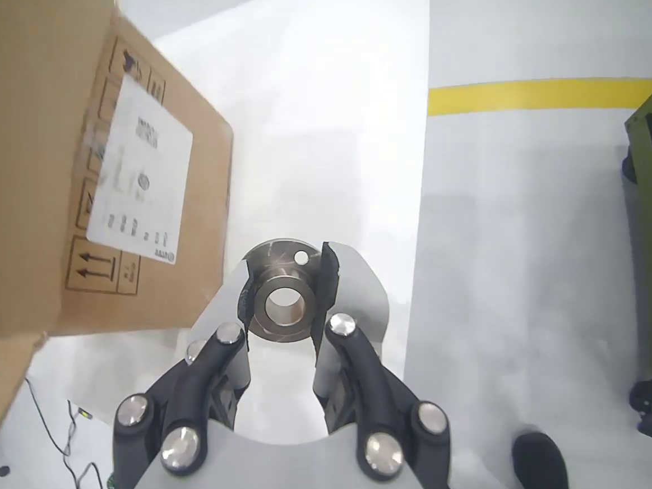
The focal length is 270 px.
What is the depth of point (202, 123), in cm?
26.2
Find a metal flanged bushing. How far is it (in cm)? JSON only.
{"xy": [284, 265], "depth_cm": 12.4}
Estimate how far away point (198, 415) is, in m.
0.064
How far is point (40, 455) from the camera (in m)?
1.250
